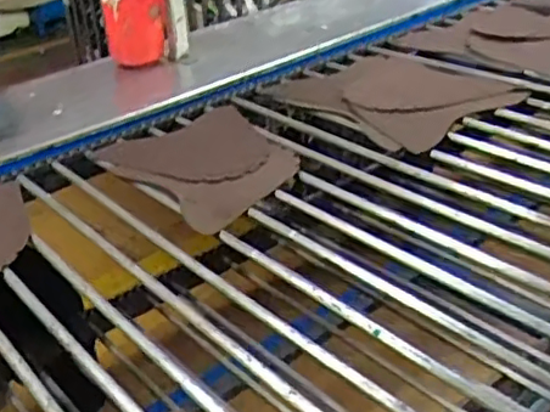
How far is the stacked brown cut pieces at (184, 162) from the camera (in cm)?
106.6
